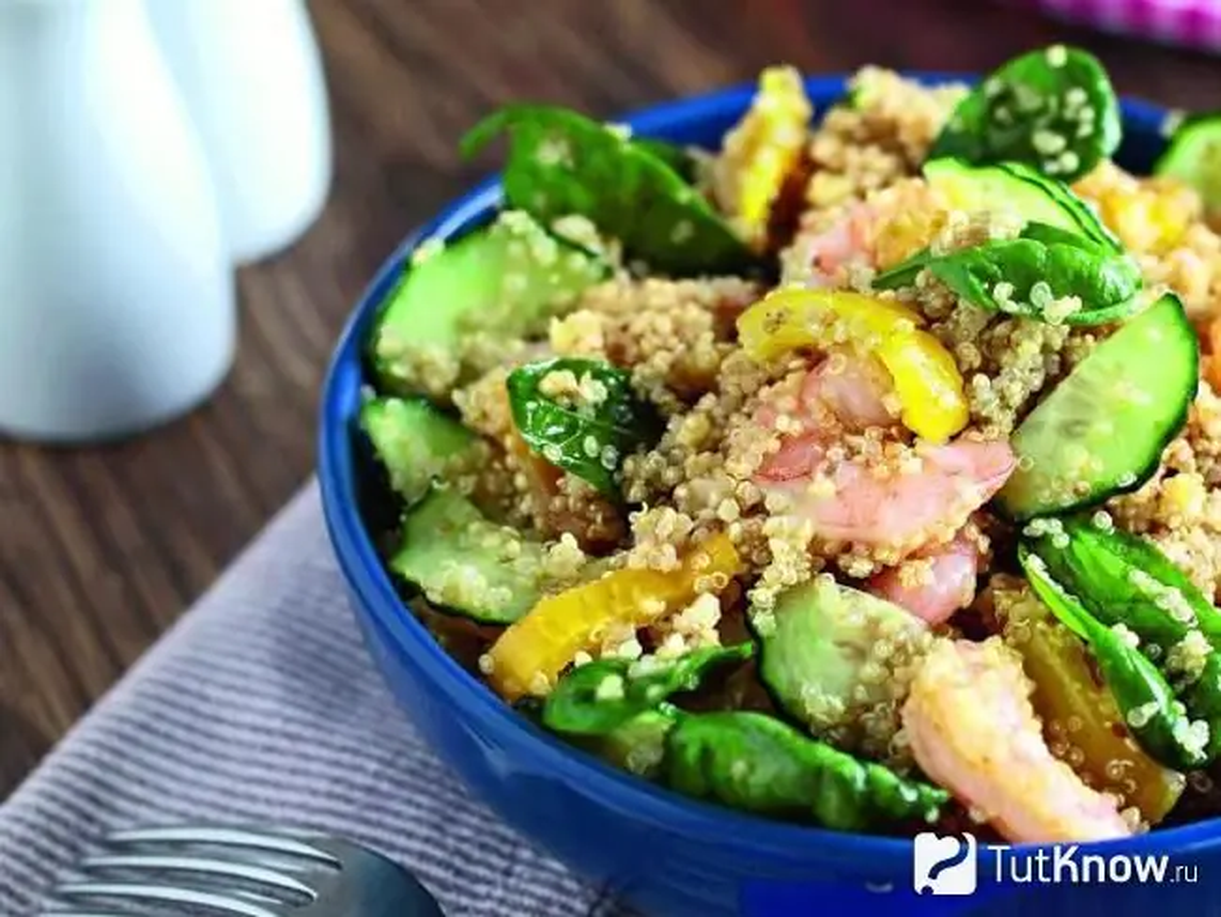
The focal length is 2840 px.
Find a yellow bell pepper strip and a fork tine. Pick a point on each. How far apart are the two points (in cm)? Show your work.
Yellow bell pepper strip: at (598, 615), depth ≈ 41.7 cm
Fork tine: at (196, 869), depth ≈ 45.9 cm
Gap across the image ≈ 7.8 cm
Depth gap = 45.9 - 41.7 = 4.2 cm
Distance = sqrt(gap across the image^2 + depth gap^2) = sqrt(7.8^2 + 4.2^2) = 8.9 cm
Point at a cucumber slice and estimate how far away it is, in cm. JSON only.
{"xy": [476, 299], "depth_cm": 48.5}
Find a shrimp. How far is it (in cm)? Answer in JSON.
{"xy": [887, 491], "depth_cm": 41.5}
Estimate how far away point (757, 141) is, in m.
0.501
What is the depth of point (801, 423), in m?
0.427
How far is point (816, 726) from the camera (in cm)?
40.4
